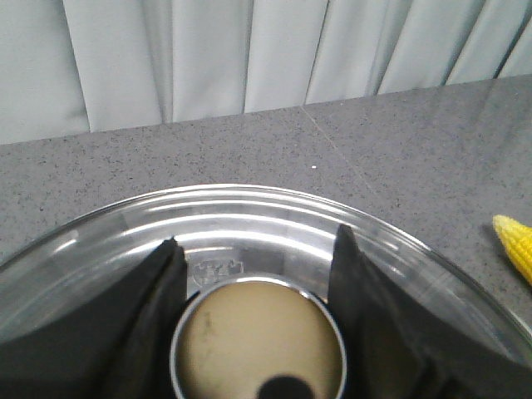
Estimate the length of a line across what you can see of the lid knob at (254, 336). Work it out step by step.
Actual span: about 4.0 cm
Endpoints: (173, 336), (341, 336)
Span in pixels = 341 - 173 = 168 px
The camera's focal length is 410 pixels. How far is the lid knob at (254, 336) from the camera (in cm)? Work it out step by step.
Distance = focal length * actual span / span in pixels = 410 * 4.0 / 168 = 9.8 cm
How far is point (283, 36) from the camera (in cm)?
48.8
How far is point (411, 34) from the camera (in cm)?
56.9
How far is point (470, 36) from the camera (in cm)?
62.4
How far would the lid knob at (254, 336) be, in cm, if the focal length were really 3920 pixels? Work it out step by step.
Distance = focal length * actual span / span in pixels = 3920 * 4.0 / 168 = 93.3 cm
